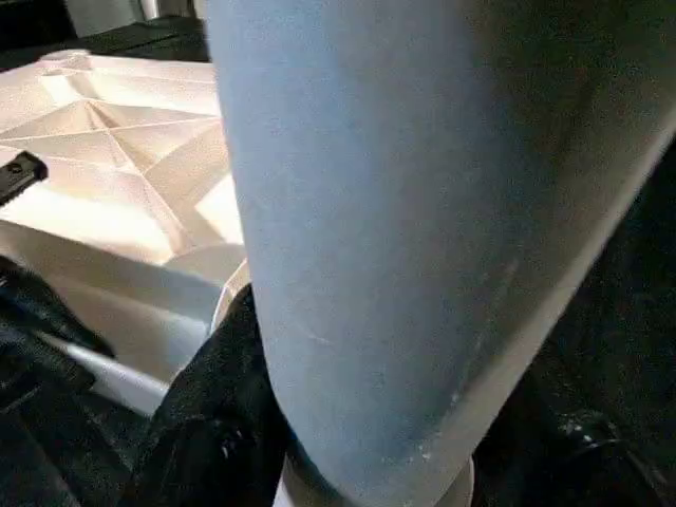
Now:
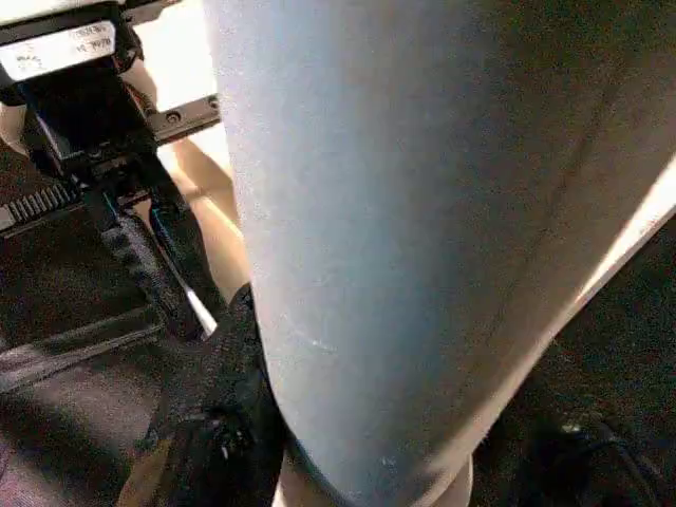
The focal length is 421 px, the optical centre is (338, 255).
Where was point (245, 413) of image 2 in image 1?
on the gripper
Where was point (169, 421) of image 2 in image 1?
on the gripper
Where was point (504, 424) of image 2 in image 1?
on the gripper
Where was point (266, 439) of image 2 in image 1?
on the gripper
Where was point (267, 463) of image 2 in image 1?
on the gripper
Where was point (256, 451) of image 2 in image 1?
on the gripper
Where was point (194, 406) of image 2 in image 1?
on the gripper
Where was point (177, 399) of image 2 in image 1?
on the gripper
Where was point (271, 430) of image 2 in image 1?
on the gripper
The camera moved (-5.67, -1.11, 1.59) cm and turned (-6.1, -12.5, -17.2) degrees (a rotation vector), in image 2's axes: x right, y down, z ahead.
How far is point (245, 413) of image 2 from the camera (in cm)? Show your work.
Same point in image 1: it moves with the camera, so can't triangulate
Depth ≈ 7.0 cm
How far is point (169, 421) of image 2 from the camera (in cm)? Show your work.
Same point in image 1: it moves with the camera, so can't triangulate
Depth ≈ 6.5 cm
